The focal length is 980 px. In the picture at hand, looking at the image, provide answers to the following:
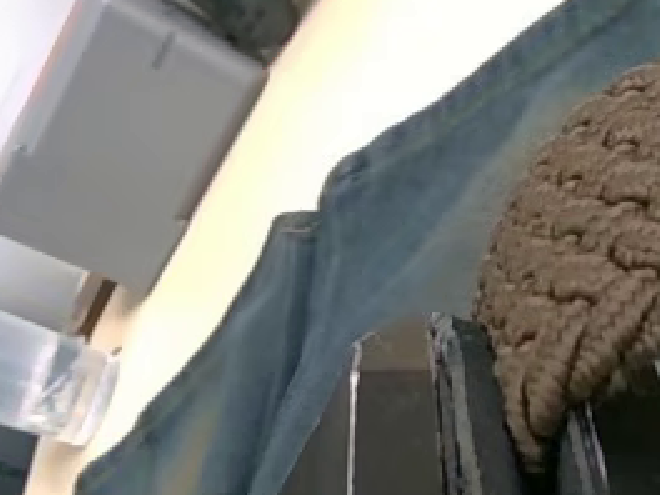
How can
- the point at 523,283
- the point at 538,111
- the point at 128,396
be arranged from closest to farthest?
the point at 523,283 < the point at 538,111 < the point at 128,396

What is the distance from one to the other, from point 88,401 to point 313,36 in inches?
11.38

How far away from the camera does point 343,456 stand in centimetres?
6.7

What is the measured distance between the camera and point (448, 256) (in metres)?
0.320

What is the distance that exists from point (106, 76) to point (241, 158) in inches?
3.79

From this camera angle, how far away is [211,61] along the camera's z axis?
637mm

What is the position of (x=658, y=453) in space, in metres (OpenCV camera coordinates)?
(0.022, 0.014, 0.064)

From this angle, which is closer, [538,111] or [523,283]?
[523,283]

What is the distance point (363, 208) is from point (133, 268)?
32.2 centimetres

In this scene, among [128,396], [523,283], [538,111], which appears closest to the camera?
[523,283]

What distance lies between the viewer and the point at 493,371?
0.074m

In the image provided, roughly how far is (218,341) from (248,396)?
59 millimetres

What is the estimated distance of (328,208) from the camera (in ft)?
1.389

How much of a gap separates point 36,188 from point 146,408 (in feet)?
0.579

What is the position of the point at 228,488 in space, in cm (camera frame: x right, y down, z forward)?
(-4.1, 9.9, 40.6)

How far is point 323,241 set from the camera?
1.371 ft

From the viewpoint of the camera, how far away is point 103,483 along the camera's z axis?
0.594 metres

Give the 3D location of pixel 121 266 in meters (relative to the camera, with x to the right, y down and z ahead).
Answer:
(-0.138, 0.013, 0.680)

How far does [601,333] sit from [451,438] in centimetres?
1.3

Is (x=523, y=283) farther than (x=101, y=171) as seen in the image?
No

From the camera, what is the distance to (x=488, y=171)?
31.9 centimetres

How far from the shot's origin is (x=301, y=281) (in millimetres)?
421

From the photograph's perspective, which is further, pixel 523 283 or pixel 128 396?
pixel 128 396
